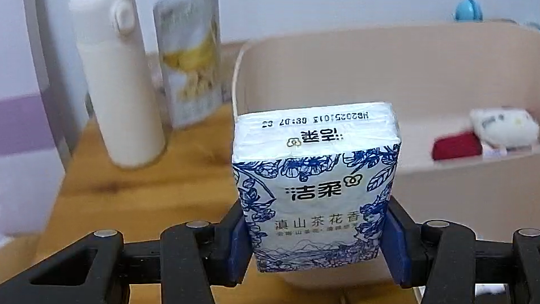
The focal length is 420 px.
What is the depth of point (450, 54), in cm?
41.4
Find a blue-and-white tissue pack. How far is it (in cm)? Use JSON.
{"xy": [315, 173], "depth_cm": 11.1}
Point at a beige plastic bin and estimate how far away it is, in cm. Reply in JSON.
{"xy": [434, 74], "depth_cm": 42.2}
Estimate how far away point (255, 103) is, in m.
0.374
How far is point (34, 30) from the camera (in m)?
0.533
